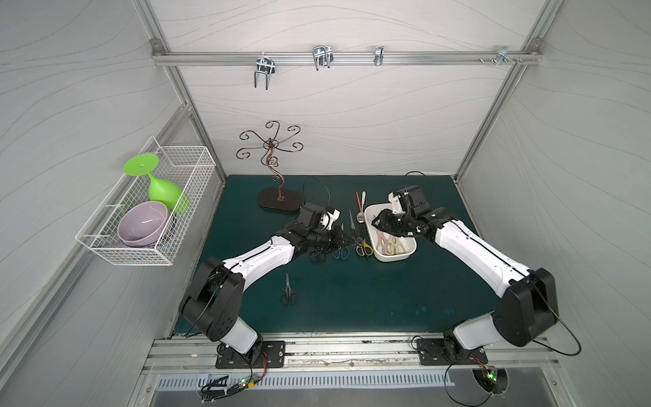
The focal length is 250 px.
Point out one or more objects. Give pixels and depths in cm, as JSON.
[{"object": "dark grey handled scissors", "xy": [290, 296], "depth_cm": 86.5}, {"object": "white wire basket", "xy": [148, 212], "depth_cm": 62.3}, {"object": "front aluminium base rail", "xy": [174, 356], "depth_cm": 77.0}, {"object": "small flat metal hook", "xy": [378, 55], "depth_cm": 80.0}, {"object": "right end metal hook", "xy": [502, 55], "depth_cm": 77.5}, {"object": "purple bowl", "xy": [141, 225], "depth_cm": 63.1}]
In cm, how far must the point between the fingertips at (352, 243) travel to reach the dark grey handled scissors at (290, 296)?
29.2
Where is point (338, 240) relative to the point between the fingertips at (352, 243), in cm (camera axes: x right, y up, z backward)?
-5.1, 2.3, 9.1
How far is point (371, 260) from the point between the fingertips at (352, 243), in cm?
18.1
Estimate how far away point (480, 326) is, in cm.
55.6
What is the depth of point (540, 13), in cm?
74.4
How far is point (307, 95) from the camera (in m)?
0.948
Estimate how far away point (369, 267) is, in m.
0.944
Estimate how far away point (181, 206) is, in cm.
64.1
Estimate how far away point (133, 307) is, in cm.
69.6
